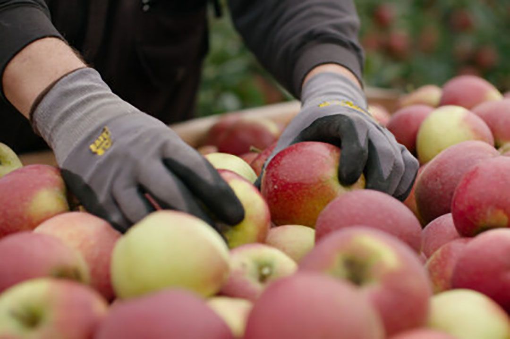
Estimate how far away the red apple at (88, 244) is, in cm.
109.1
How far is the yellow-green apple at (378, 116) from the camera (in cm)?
159.0
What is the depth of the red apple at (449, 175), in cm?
125.6
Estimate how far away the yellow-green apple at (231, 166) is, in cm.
128.8
